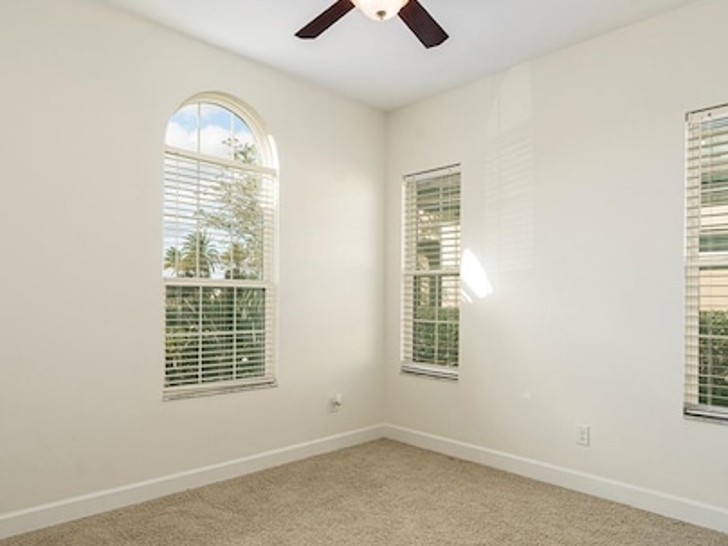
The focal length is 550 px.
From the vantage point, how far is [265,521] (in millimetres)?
2863

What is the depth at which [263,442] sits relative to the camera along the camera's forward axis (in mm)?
3780

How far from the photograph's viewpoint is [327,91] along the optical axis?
14.0ft

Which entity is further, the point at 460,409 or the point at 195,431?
the point at 460,409

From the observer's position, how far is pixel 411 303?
14.9 ft

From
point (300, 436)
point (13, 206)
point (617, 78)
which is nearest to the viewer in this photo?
point (13, 206)

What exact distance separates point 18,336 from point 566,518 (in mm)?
2974

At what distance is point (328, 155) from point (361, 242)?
728 millimetres

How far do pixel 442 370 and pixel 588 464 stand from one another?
1270 millimetres

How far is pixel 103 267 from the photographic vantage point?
3.03 m

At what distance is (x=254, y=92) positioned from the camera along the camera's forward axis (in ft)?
12.5

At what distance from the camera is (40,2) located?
2.85 m

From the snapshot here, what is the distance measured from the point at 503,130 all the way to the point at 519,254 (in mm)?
879

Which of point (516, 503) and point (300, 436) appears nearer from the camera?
point (516, 503)

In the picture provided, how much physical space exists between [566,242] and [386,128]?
6.35 feet

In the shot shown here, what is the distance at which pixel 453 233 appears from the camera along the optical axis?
4.26 meters

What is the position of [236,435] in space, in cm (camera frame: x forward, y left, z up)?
(362, 84, -108)

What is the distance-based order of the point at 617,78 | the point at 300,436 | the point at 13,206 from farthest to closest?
the point at 300,436 → the point at 617,78 → the point at 13,206

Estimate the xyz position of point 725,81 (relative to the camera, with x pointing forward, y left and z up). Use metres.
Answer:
(2.91, -1.85, 0.98)

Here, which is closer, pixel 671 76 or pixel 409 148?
pixel 671 76

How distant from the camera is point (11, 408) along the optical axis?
8.76 ft

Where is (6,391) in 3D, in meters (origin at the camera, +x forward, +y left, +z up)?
(2.65, 1.73, -0.58)

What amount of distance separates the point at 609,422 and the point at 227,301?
2.49 meters
